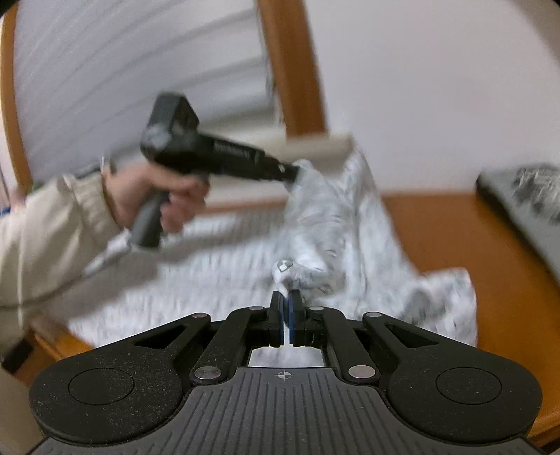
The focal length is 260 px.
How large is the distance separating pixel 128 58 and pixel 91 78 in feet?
0.74

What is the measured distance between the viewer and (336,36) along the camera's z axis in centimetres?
37.8

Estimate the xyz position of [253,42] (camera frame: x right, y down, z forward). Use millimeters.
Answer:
(-69, -447, 480)

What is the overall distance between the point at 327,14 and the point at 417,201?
395 mm

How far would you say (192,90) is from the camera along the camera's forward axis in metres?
0.57

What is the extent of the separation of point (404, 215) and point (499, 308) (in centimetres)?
19.1

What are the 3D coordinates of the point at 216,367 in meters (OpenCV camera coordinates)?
(-0.016, 0.032, 0.055)

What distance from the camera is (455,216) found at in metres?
0.28

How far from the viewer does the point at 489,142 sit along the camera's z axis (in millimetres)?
372

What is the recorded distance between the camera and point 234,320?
0.272 feet

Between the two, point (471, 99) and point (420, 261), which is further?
point (471, 99)

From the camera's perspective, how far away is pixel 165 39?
19.64 inches

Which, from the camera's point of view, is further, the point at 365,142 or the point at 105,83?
the point at 105,83

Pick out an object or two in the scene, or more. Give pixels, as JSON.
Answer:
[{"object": "cream sleeve", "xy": [53, 238]}]

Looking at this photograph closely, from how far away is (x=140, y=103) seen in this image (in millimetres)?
621

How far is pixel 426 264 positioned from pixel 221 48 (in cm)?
63.3

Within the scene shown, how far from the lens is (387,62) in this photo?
1.230 ft

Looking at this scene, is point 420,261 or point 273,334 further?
point 420,261
